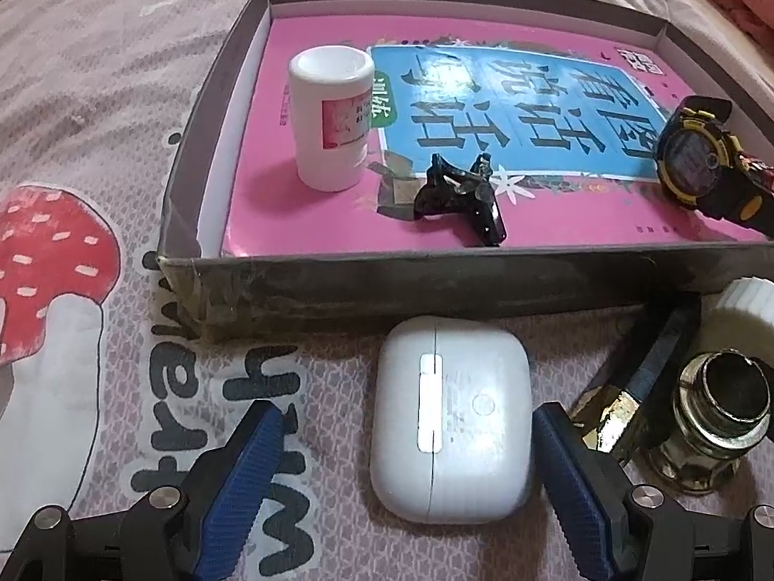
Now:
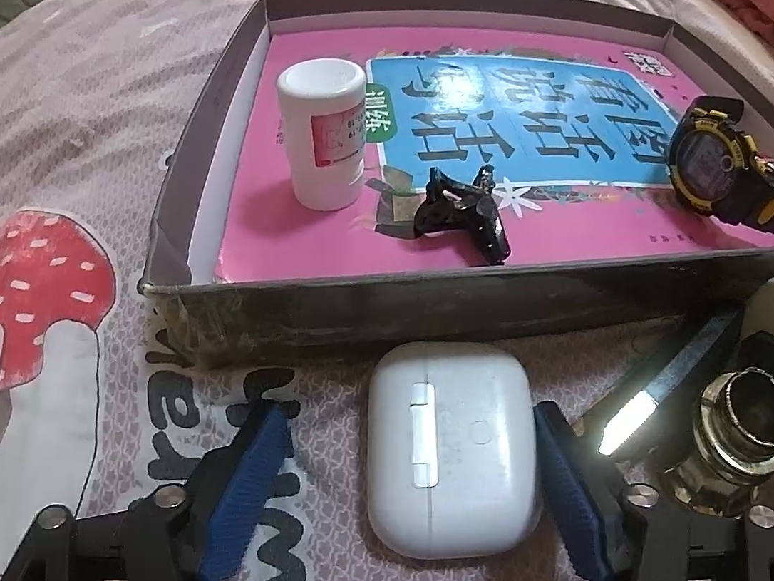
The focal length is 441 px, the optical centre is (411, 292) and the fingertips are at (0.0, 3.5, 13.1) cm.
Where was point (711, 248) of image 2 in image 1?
[694, 240]
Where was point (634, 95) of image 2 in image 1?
[625, 92]
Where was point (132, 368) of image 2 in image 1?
[137, 339]
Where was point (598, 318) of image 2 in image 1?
[587, 301]
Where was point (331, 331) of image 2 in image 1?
[337, 305]
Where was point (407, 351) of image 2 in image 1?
[413, 324]
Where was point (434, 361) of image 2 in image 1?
[440, 334]
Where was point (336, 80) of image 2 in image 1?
[346, 67]
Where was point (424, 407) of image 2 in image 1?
[431, 376]
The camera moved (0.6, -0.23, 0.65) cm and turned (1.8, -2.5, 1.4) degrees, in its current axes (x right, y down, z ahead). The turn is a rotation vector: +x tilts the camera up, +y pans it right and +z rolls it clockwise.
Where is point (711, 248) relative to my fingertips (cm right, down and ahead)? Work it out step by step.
Same point in image 1: (694, 240)
Lens distortion: too large to triangulate
Estimated depth ≈ 15.0 cm
Right of the camera ≈ 12.4 cm
Down from the camera ≈ -1.8 cm
Offset = (right, down, depth) − fingertips = (12.4, -1.8, 15.0) − (0.0, 3.5, 13.1) = (12.4, -5.3, 1.9) cm
Would closing now pinch that exact spot? no
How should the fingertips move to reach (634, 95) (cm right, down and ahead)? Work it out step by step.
Same point in image 1: (625, 92)
Lens distortion: too large to triangulate
Estimated depth ≈ 21.6 cm
Right of the camera ≈ 13.1 cm
Down from the camera ≈ -11.6 cm
Offset = (right, down, depth) − fingertips = (13.1, -11.6, 21.6) − (0.0, 3.5, 13.1) = (13.1, -15.1, 8.5) cm
Would closing now pinch that exact spot? no
